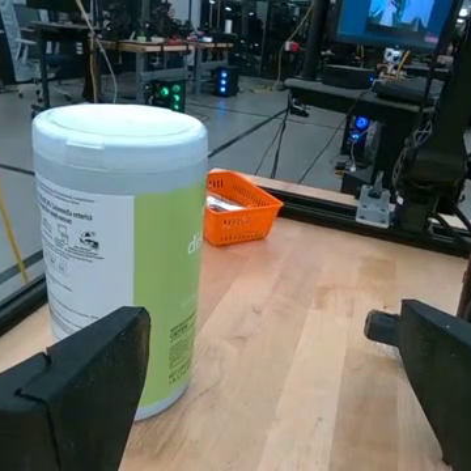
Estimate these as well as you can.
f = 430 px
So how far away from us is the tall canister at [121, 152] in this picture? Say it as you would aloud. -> twenty-two centimetres
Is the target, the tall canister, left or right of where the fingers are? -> left
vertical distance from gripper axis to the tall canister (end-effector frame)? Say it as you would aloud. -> up: two centimetres
